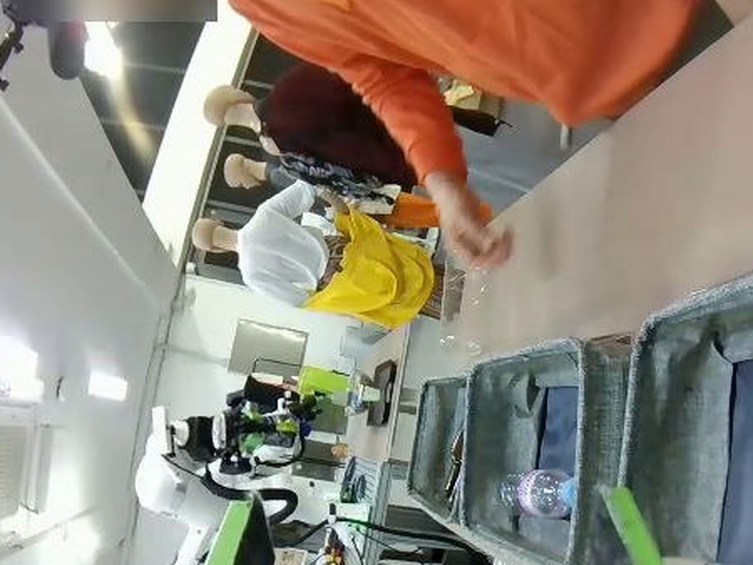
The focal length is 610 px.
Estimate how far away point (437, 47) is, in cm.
67.8
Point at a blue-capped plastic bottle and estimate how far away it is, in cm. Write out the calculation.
Location: (541, 493)
Opposite edges: (537, 470), (537, 515)
Span in pixels = 515 - 470 = 45 px
True span ≈ 5.1 cm
Depth = focal length * true span / span in pixels = 610 * 5.1 / 45 = 69.1 cm
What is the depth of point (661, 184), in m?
0.598
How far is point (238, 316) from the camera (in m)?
5.490
